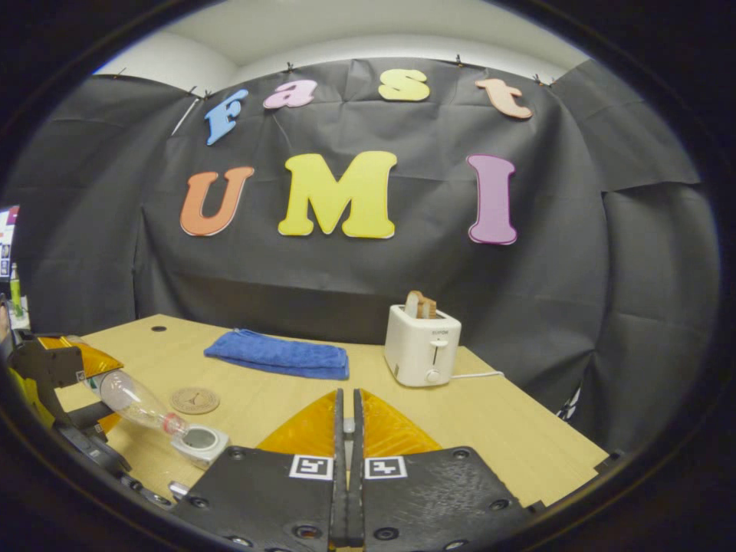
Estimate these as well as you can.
Roughly how far is point [272, 357] from point [217, 204] in the actual scene? Give it in cm. -> roughly 63.4 cm
From where this photo was taken, how far away is point [472, 368]? Give it in cm. -> roughly 53.2 cm
Let me know the depth of point [178, 175]. Give it in cm. -> roughly 73.3 cm
Is it point [185, 252] or point [272, 357] that's closer to the camera? -> point [272, 357]
Point [472, 368] and point [185, 252]: distance? Give it in cm. -> roughly 99.7 cm
Can you tell how far point [263, 364] is from the camera? Give it in cm. -> roughly 48.8 cm
For this image, is point [217, 204] less than 40 cm away from the camera? Answer yes or no. -> no
Let me know whether point [175, 389] is farther from the camera than 14 cm. Answer yes or no. -> yes
